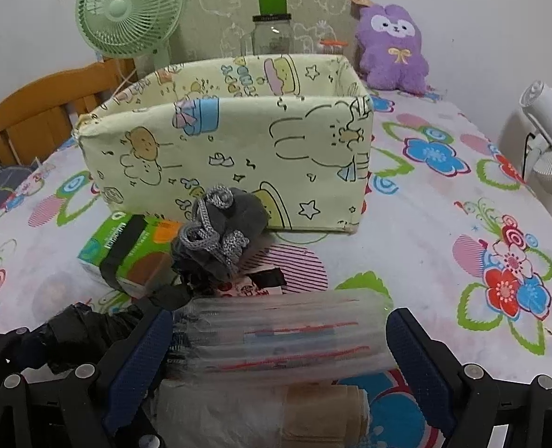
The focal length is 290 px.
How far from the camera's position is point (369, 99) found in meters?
0.138

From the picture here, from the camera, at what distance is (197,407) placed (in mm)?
98

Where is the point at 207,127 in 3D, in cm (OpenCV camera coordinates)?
(-3.9, -5.5, 15.3)

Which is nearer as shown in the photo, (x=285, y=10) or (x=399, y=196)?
(x=399, y=196)

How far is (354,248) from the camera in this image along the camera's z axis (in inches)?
7.55

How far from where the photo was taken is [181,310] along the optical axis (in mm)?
123

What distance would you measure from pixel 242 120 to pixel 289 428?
149 millimetres

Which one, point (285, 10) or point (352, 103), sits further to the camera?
point (285, 10)

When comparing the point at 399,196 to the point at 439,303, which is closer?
the point at 439,303

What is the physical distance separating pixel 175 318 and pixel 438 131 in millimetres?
380

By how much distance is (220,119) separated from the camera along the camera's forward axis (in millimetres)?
148

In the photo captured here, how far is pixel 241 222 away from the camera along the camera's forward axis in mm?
152

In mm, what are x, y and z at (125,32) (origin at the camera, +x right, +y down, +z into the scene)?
(-257, -330, 364)

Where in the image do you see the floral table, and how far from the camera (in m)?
(445, 249), 0.184 m

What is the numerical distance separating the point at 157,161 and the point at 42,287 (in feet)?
0.493

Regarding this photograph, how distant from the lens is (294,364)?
10.7 centimetres

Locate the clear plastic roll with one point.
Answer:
(280, 342)

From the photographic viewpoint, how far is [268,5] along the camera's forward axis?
1.332 ft
